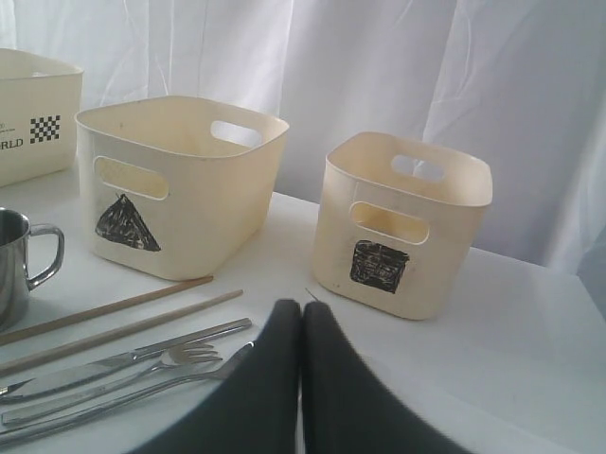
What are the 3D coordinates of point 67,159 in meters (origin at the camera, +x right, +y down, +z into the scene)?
(-0.359, -0.074, 0.722)

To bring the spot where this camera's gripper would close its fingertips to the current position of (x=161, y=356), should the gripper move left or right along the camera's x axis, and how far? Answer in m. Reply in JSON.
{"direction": "left", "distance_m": 0.124}

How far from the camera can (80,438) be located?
1.074 feet

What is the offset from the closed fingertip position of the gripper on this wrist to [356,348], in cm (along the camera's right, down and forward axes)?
(5.4, 10.9, 35.2)

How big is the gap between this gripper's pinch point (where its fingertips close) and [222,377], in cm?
31.0

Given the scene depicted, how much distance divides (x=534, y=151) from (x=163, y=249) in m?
0.582

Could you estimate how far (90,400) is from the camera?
35.8 cm

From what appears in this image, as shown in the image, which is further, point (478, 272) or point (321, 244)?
point (478, 272)

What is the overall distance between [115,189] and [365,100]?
1.478ft

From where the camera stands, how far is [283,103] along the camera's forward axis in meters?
0.818

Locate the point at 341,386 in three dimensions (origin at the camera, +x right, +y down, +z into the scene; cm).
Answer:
(0.6, 2.8, 7.4)

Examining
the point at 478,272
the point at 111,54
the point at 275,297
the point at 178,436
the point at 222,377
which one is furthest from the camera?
the point at 111,54

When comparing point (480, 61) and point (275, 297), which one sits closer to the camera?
point (275, 297)

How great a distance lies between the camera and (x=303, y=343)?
91mm

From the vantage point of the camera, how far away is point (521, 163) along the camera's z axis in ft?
2.468

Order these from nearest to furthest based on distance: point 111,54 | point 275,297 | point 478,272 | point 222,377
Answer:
point 222,377 < point 275,297 < point 478,272 < point 111,54

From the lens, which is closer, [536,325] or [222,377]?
[222,377]

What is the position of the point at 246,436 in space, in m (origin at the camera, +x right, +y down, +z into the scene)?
(-0.007, 0.030, 0.062)

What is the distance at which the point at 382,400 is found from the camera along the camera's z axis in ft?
0.228

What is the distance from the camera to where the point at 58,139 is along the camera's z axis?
26.86 inches

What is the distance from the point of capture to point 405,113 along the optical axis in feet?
2.513

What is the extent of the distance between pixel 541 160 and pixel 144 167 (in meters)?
0.606

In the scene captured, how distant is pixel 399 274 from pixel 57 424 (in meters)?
0.338

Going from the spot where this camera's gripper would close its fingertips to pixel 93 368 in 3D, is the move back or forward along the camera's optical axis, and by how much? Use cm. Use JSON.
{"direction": "forward", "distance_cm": 26.5}

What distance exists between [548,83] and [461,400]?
49.4 centimetres

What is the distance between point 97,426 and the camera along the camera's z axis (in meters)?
0.338

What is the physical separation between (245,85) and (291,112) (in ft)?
0.312
